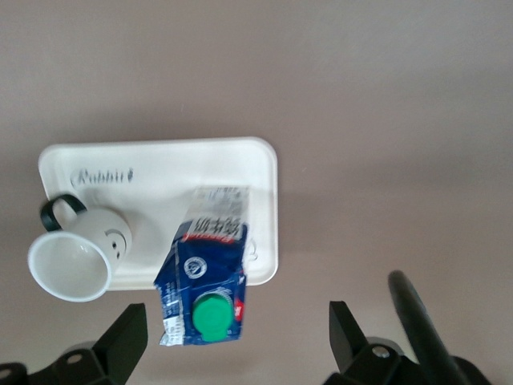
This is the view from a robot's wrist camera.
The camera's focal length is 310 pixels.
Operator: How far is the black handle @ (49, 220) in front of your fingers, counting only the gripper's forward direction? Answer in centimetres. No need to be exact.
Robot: 21 centimetres along the approach axis.
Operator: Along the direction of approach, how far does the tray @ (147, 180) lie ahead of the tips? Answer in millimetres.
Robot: 260 millimetres from the fingertips.
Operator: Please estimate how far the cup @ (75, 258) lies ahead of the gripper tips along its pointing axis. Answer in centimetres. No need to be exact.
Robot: Around 23 centimetres forward.
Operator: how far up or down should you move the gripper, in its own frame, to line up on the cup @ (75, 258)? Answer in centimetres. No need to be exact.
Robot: Go 5 centimetres down.
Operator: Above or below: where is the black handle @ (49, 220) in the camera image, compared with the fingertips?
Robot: In the camera image, the black handle @ (49, 220) is above the fingertips.
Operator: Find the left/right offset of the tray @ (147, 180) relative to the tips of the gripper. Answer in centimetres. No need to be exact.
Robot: 14 centimetres left, more or less.
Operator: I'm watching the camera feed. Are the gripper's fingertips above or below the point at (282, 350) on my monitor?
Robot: In the picture, the gripper's fingertips are above the point at (282, 350).
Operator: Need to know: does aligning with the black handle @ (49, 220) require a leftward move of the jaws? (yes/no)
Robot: yes
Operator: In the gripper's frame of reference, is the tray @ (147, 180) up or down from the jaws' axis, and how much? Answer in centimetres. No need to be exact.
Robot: It's 5 centimetres up.
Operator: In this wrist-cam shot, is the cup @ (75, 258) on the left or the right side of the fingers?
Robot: It's left for the cup @ (75, 258).
